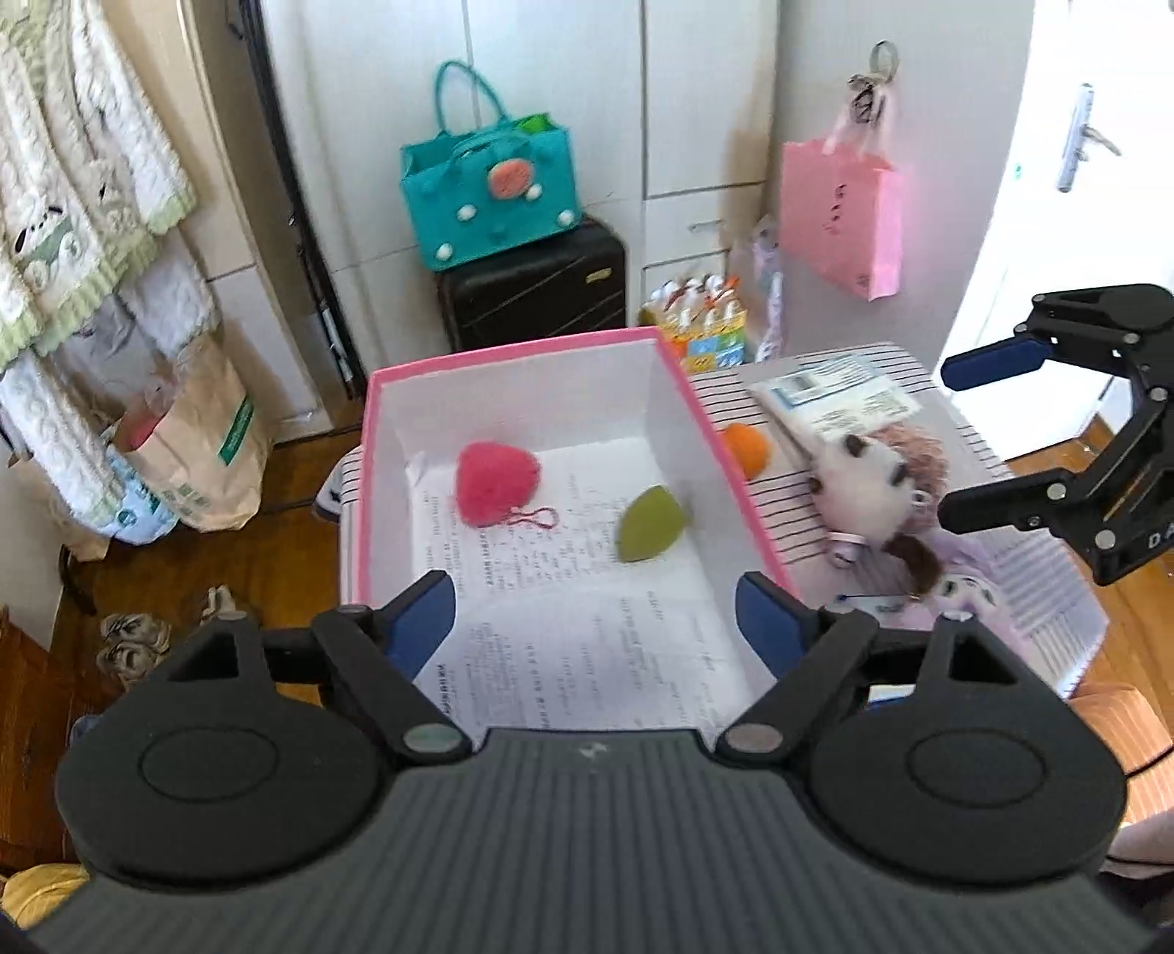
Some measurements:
Would it be a mistake to say the red pom-pom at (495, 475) is smaller than the pink paper bag at (837, 200)?
=> No.
To keep the orange ball from colliding with the red pom-pom, which sideways direction in the image should it not be moved, right or left?
=> Left.
When resizing the outline of the red pom-pom to match the pink paper bag at (837, 200), would a scale factor above 1 be an error?
=> No.
After rotating the image 180 degrees, is the red pom-pom on the right or left of the orange ball?
=> Right.
